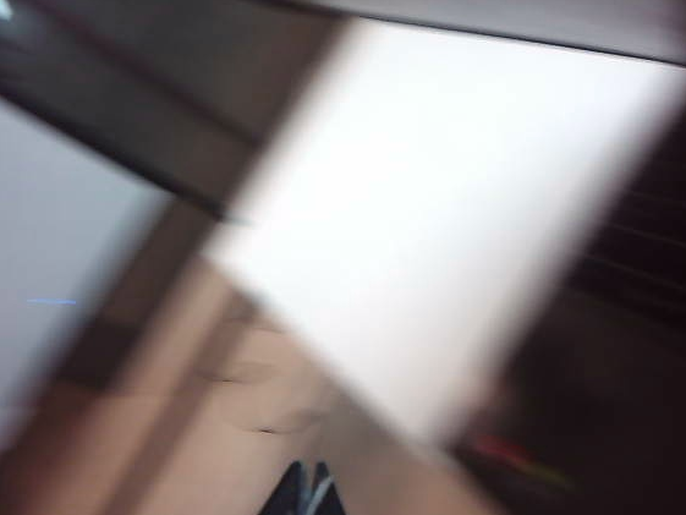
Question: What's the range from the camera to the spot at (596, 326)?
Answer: From the lens, the spot at (596, 326) is about 26.3 cm away.

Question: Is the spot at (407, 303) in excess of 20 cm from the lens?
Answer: Yes.

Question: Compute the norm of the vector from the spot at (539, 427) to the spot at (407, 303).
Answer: The 3D distance between the spot at (539, 427) and the spot at (407, 303) comes to 15.7 cm.

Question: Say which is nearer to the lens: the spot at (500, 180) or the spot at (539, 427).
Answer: Of the spot at (500, 180) and the spot at (539, 427), the shallower in depth is the spot at (539, 427).

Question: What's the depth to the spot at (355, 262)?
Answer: In camera coordinates, the spot at (355, 262) has a depth of 48.4 cm.

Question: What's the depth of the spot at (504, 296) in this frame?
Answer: The distance between the lens and the spot at (504, 296) is 33.8 cm.

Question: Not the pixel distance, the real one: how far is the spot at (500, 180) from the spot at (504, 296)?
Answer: Measured in 3D, the distance from the spot at (500, 180) to the spot at (504, 296) is 9.8 cm.

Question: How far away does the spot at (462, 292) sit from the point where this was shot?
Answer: Relative to the camera, the spot at (462, 292) sits at a depth of 36.8 cm.

